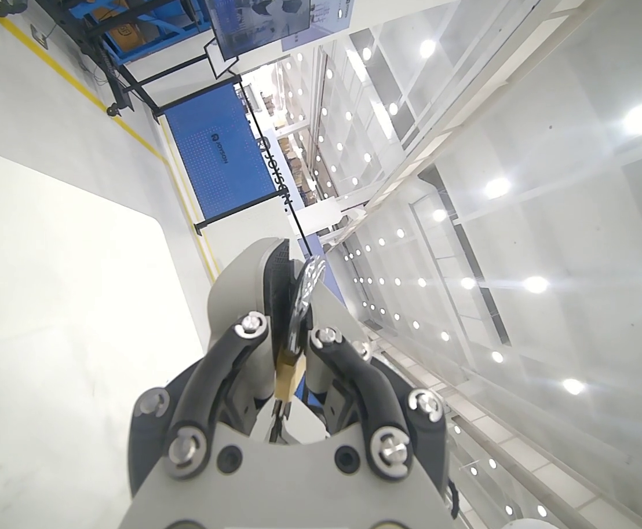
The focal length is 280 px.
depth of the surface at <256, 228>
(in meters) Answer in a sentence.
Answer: In this image, the depth of the surface at <256, 228> is roughly 3.22 m.
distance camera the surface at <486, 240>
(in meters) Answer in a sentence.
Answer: In camera coordinates, the surface at <486, 240> has a depth of 5.48 m.
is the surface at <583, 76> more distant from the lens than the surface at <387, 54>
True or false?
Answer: false
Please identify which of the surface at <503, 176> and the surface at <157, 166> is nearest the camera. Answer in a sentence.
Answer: Looking at the surface at <503, 176> and the surface at <157, 166>, the camera sits closer to the surface at <157, 166>.
